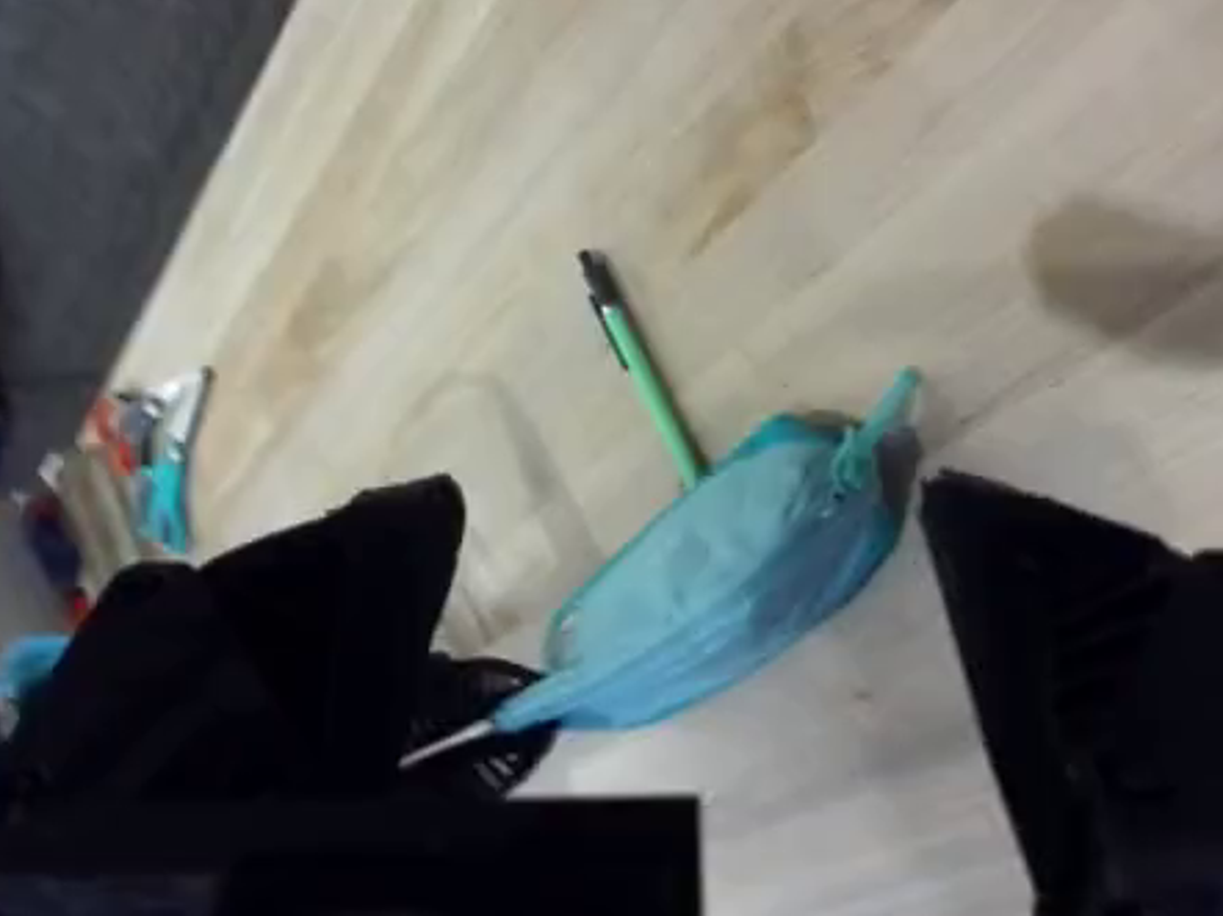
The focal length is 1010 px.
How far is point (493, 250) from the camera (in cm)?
56.4
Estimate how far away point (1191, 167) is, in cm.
33.6
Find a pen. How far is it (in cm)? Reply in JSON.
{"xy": [601, 280], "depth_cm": 50.9}
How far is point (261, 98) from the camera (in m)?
0.687
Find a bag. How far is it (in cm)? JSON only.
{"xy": [767, 543], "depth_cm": 37.9}
